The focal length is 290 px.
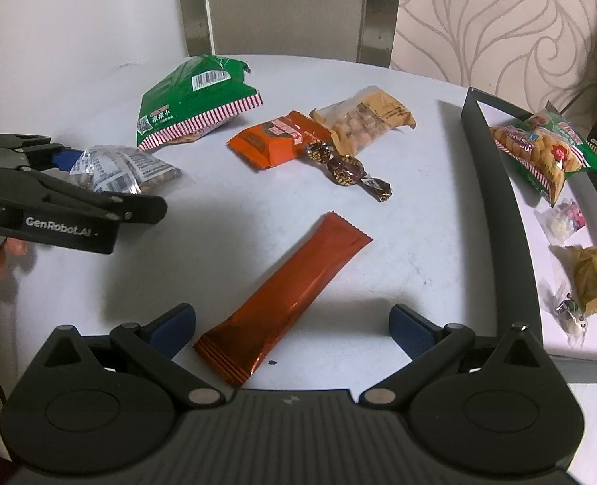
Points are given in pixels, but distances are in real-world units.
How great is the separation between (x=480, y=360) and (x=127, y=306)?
0.567 ft

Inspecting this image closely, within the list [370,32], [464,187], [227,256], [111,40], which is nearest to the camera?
[227,256]

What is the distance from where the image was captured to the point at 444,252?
179mm

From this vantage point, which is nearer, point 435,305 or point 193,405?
point 193,405

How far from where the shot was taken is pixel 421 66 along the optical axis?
0.450m

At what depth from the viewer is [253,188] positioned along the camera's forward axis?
20.8 cm

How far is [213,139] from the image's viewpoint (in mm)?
246

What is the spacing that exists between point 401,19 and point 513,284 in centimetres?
48.4

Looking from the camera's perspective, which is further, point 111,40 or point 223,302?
point 111,40

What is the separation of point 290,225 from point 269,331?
7.3cm

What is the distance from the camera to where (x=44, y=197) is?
95 millimetres

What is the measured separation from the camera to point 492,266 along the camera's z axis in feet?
0.568

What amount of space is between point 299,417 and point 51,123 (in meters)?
0.492

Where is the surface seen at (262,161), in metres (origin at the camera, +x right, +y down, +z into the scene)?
(-0.026, -0.058, 0.206)

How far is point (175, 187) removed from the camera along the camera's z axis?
0.684ft

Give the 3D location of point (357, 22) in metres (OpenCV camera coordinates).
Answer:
(0.097, -0.354, 0.376)

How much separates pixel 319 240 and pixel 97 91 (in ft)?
1.462

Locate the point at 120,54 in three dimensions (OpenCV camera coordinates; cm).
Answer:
(-39.8, -42.4, 48.1)

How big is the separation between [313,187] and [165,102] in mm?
140

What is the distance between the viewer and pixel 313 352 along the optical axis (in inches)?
5.56

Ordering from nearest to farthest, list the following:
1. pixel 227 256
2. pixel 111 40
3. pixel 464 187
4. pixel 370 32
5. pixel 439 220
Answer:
pixel 227 256 → pixel 439 220 → pixel 464 187 → pixel 370 32 → pixel 111 40

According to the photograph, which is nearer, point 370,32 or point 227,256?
point 227,256

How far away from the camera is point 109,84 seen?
35.8 cm
